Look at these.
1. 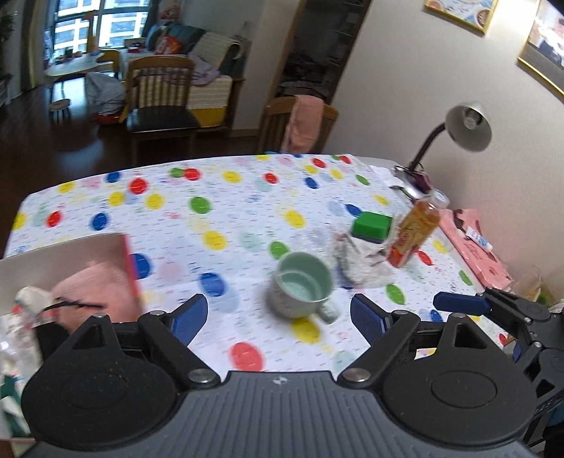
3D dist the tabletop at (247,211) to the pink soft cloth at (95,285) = 33.2 cm
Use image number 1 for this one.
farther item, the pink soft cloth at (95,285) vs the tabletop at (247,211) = the tabletop
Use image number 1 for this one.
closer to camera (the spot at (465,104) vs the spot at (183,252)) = the spot at (183,252)
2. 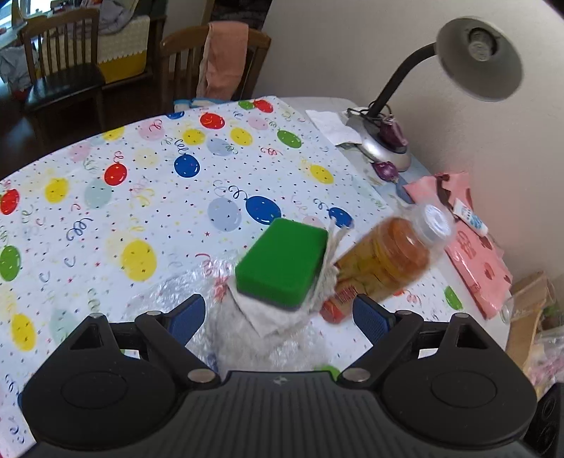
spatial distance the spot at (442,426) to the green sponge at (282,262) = 22.3 cm
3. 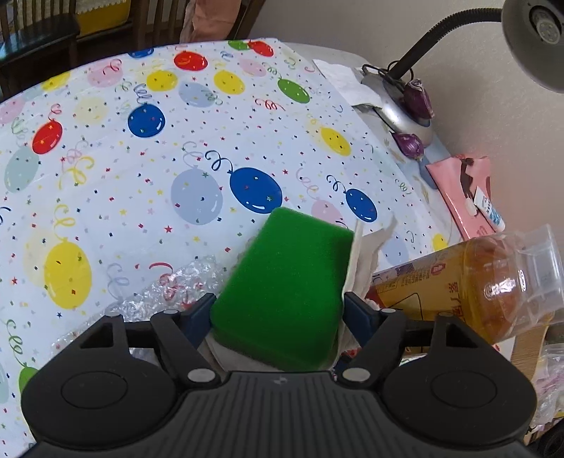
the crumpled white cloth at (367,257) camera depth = 17.0 cm
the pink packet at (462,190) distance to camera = 40.7 cm
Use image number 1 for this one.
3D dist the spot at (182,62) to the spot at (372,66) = 114.2 cm
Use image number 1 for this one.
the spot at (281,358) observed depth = 33.8 cm
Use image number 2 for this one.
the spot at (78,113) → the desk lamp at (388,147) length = 167.5 cm
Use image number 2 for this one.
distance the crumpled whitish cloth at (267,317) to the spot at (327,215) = 20.0 cm
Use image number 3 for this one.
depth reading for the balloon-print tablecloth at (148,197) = 19.1 cm
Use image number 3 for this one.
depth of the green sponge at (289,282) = 14.4 cm
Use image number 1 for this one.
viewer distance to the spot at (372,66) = 96.4 cm
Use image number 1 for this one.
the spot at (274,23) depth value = 154.8 cm
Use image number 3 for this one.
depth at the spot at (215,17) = 56.9 cm
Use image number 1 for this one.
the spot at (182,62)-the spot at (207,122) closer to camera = the spot at (182,62)
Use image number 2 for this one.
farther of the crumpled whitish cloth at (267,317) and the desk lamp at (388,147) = the desk lamp
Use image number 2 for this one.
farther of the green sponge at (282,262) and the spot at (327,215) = the spot at (327,215)
